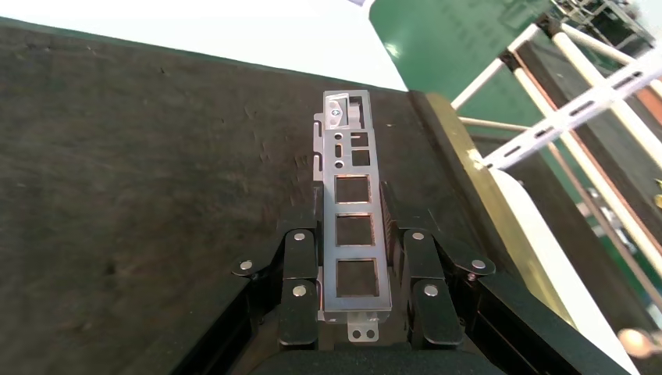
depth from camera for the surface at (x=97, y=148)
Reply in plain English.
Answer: It's 17.3 centimetres away.
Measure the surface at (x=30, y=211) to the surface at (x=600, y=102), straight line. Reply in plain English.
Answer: Around 49.9 centimetres.
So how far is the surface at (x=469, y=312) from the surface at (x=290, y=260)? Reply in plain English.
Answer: Close to 5.8 centimetres.
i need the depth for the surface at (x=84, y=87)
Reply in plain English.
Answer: Depth: 18.7 centimetres.
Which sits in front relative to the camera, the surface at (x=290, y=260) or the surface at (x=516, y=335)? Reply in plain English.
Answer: The surface at (x=516, y=335) is nearer the lens.
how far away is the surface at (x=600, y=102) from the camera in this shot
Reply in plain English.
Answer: It's 37.5 centimetres away.
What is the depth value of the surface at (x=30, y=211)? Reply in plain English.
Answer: Somewhere near 14.4 centimetres.
